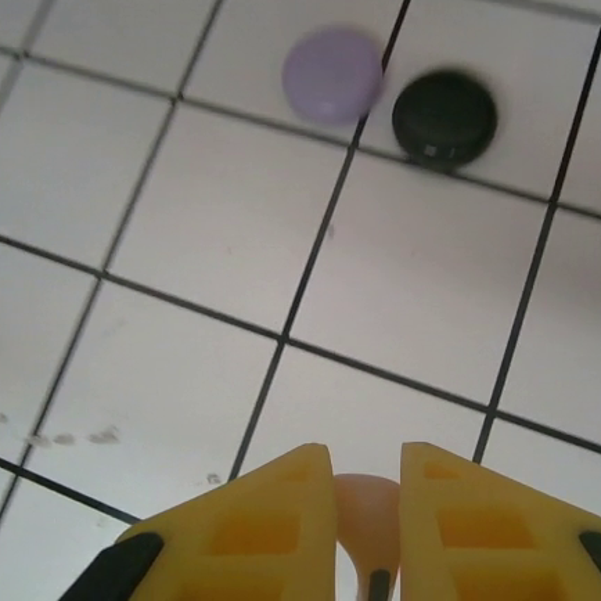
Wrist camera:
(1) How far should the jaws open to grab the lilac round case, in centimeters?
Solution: about 5 cm
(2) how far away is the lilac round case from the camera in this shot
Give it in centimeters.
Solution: about 26 cm
